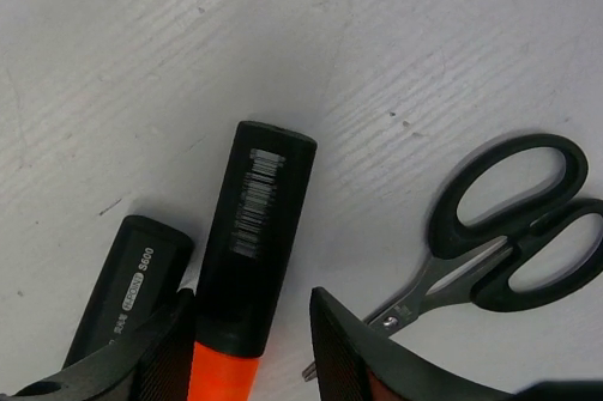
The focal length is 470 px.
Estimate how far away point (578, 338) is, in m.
0.170
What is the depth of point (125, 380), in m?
0.080
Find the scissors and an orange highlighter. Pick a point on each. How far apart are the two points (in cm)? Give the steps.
Scissors: at (534, 220), depth ≈ 14.8 cm
Orange highlighter: at (267, 172), depth ≈ 13.5 cm
Offset in the image plane ≈ 8.6 cm
Depth offset = 14.8 - 13.5 = 1.3 cm
Total distance = √(offset in the image plane² + depth offset²) = √(8.6² + 1.3²) = 8.7 cm
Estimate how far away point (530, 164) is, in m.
0.145
